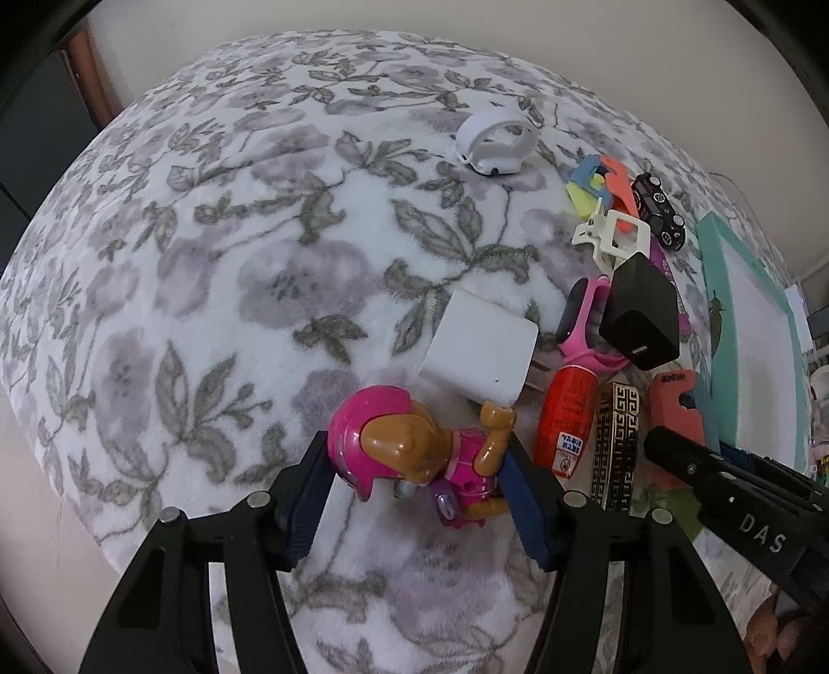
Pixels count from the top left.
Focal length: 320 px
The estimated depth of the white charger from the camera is 12.9cm.
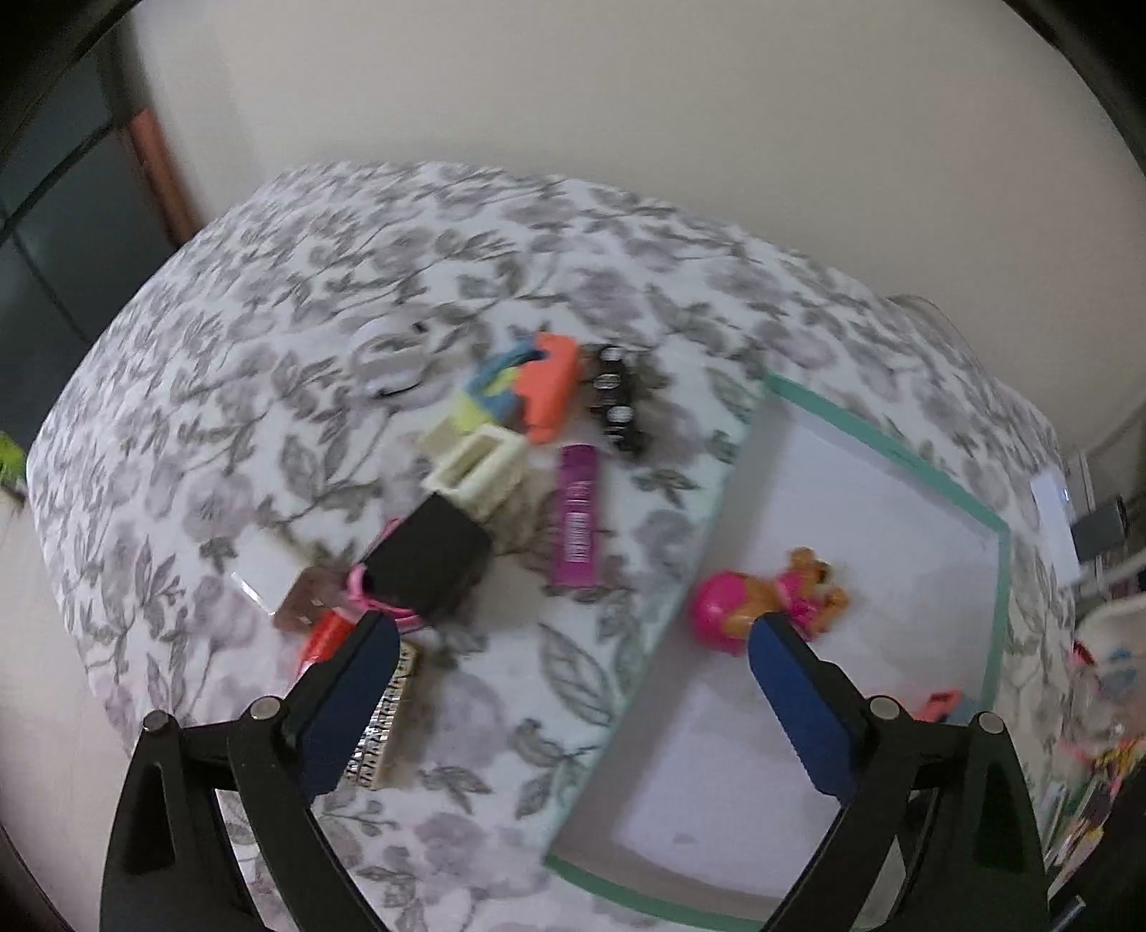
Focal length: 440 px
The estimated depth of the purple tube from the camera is 22.9cm.
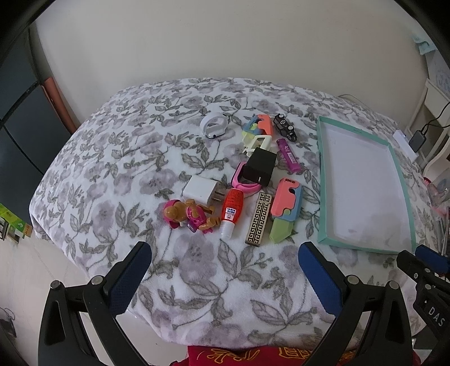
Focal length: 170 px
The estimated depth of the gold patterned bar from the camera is 23.7cm.
